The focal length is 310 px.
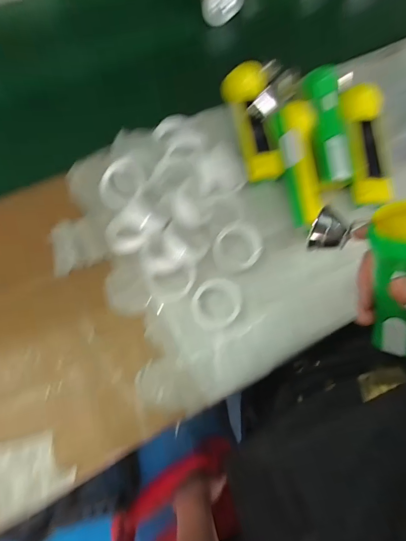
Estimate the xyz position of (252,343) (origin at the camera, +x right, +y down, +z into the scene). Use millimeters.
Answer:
(54, 81, 345)

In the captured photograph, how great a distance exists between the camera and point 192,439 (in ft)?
3.030

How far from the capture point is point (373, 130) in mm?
412

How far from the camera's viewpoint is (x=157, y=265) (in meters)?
0.355

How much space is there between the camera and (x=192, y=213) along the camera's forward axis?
36.0cm

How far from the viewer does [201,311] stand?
34.5 centimetres

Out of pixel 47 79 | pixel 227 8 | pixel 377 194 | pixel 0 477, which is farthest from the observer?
pixel 47 79

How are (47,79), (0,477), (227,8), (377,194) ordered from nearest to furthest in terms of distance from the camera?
(0,477)
(377,194)
(227,8)
(47,79)

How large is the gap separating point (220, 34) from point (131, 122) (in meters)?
0.265

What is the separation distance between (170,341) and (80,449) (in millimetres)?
133

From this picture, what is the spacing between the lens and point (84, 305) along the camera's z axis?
1.199 ft

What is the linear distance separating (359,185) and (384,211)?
18.1 cm

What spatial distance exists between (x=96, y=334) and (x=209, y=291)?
13.6cm

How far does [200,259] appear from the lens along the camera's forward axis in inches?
14.15

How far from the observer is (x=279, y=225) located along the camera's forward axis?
0.387m

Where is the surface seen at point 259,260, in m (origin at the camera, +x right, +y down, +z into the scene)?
(0.067, -0.012, 0.370)

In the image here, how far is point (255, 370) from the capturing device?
341 millimetres

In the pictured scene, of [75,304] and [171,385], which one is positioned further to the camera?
[75,304]

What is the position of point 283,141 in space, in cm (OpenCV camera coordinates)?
(10.2, -16.3, 39.7)

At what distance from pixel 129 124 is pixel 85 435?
66.8 centimetres

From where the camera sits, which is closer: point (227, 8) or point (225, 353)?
point (225, 353)

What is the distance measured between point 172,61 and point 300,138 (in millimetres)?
459

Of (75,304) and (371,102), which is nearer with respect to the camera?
(75,304)
